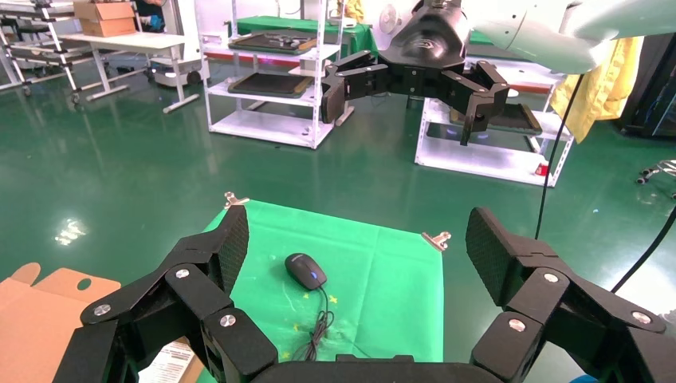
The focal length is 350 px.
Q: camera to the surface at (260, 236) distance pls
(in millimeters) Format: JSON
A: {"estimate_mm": 839}
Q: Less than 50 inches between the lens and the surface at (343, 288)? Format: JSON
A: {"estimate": true}
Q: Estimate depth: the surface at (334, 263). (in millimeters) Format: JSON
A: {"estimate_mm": 777}
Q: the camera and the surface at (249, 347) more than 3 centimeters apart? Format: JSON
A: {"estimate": true}
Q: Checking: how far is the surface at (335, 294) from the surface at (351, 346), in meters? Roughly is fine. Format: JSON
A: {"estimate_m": 0.12}
